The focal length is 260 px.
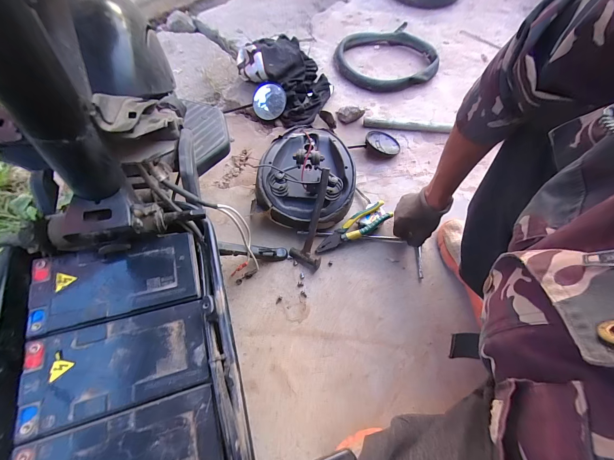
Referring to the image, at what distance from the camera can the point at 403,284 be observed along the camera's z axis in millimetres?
584

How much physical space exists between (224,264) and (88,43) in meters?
0.416

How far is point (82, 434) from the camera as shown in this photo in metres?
0.267

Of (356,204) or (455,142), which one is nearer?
(455,142)

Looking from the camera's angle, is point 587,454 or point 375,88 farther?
point 375,88

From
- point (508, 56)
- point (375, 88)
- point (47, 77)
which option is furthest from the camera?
point (375, 88)

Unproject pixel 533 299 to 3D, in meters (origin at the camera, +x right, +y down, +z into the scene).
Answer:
(0.145, 0.044, 0.169)

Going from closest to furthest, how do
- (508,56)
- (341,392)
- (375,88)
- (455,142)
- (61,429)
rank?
1. (61,429)
2. (508,56)
3. (455,142)
4. (341,392)
5. (375,88)

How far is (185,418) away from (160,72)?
521mm

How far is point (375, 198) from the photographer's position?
2.251 feet

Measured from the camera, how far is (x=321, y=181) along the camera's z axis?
1.873 feet

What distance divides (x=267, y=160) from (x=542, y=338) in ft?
1.828

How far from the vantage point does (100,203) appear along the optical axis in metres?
0.318

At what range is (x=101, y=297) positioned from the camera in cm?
32.4

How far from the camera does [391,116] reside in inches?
31.48

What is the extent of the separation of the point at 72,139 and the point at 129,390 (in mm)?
268

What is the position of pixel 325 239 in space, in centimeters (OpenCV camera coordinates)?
(4.2, 2.3, 60.8)

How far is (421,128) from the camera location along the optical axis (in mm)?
775

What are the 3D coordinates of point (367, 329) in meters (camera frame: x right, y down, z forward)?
(0.125, 0.205, 0.542)

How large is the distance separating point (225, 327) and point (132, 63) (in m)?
0.407

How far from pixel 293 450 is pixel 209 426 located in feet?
0.797

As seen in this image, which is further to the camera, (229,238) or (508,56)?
(229,238)

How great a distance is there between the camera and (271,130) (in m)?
0.790
